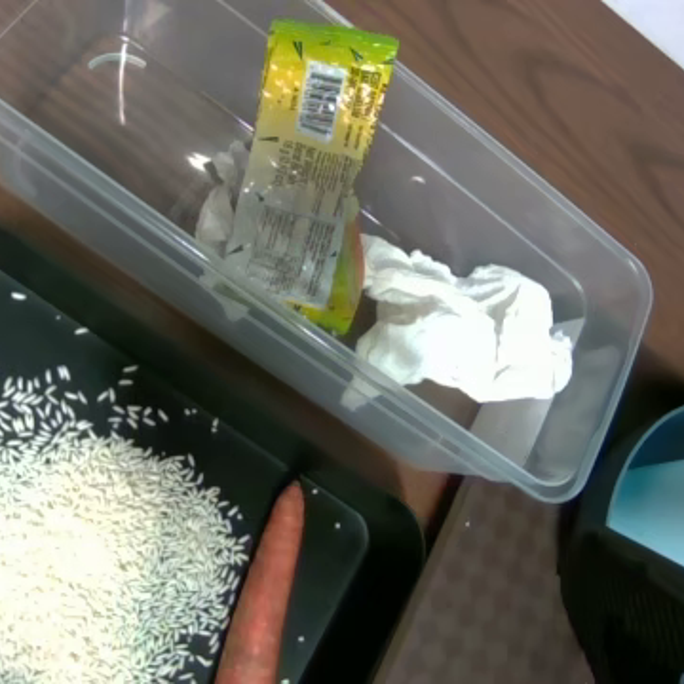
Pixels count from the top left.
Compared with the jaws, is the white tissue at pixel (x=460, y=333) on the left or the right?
Right
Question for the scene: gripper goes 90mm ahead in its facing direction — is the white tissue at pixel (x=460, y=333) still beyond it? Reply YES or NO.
YES
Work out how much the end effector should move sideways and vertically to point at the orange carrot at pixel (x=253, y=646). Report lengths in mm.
6mm to the left; 175mm down
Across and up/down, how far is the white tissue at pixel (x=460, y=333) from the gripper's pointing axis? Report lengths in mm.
95mm to the right; 58mm down
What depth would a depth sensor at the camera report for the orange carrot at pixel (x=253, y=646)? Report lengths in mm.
279mm
